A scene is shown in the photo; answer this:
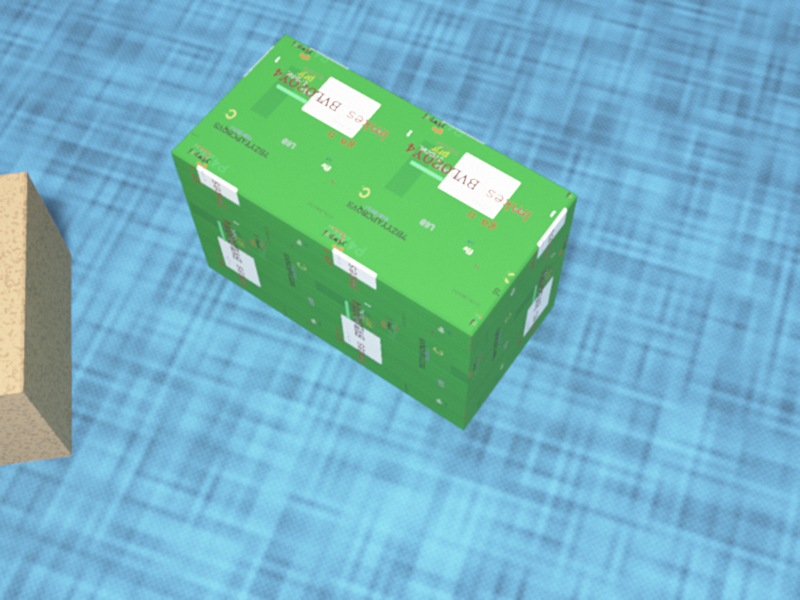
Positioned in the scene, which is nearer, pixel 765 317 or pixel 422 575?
pixel 422 575

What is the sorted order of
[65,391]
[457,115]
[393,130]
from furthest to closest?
[457,115] > [65,391] > [393,130]

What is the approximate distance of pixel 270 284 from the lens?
0.41 m

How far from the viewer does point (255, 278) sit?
0.42 metres

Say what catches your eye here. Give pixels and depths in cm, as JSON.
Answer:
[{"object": "box", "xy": [376, 226], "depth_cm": 35.9}]

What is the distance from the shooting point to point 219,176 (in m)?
0.37

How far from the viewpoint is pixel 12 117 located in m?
0.48

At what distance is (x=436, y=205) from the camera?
36.3 cm

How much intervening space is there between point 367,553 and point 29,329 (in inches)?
5.34

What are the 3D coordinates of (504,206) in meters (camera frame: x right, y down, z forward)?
(0.033, -0.030, 0.362)

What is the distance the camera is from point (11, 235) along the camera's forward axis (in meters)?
0.38

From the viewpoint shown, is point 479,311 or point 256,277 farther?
point 256,277

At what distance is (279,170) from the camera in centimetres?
37.0

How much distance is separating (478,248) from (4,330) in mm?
155

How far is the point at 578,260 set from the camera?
1.449 feet

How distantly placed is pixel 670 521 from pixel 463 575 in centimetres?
7.4

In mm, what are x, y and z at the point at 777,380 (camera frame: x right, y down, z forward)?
(138, 30, 416)

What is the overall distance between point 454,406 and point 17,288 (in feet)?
0.50
